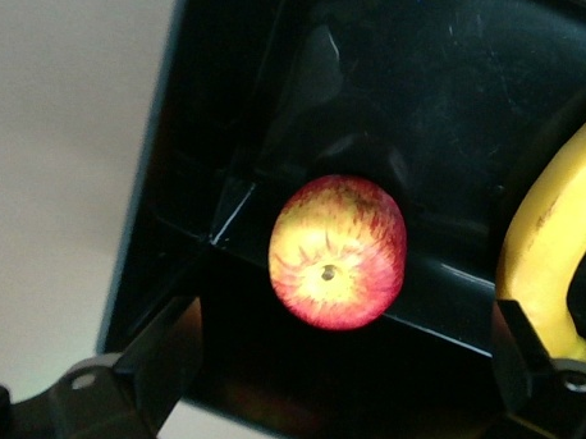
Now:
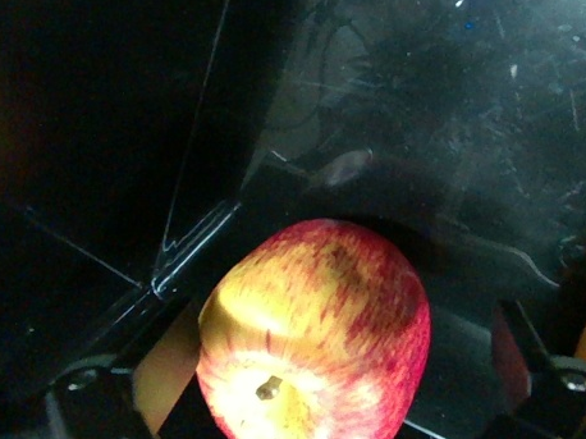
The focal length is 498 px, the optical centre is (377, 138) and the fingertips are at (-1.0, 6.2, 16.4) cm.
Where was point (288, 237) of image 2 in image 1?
[311, 189]
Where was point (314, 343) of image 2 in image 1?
[354, 236]
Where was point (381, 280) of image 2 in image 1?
[377, 200]
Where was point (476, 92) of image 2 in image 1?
[431, 93]
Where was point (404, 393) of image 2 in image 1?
[403, 260]
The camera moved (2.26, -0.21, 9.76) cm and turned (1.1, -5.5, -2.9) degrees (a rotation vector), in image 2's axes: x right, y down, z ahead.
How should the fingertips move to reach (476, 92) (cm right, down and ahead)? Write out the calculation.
Match in image 1: (431, 93)
Lens distortion: small, but there's too little parallax to triangulate reliably
Estimated depth ≈ 16.6 cm
Right of the camera = (x − centre x) × depth ÷ focal length = (476 − 377) × 16.6 ÷ 498 = 3.3 cm
Down from the camera = (y − centre y) × depth ÷ focal length = (92 − 138) × 16.6 ÷ 498 = -1.5 cm
Offset = (right, down, depth) − fingertips = (3.3, -1.5, 16.6) − (-1.0, 6.2, 16.4) = (4.3, -7.7, 0.2) cm
Between the fingers? no
